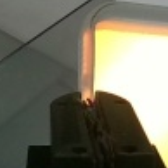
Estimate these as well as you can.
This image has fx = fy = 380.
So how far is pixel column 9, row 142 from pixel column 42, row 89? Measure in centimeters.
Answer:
I'd say 3.5 centimeters.
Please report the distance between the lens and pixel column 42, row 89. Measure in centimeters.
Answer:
It's 20.7 centimeters away.
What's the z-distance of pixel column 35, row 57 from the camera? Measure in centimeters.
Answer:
I'd estimate 18.5 centimeters.
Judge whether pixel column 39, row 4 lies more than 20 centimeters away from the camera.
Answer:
yes
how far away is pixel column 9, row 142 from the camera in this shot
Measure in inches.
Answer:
Depth: 8.1 inches.
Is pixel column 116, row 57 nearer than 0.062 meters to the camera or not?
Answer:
no
